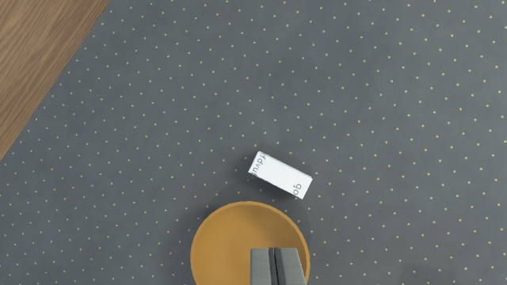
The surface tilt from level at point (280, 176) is 0°.
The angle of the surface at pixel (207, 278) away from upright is 32°.
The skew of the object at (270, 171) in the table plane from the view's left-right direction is 26°.
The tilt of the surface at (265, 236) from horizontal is 0°.
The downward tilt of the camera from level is 83°.
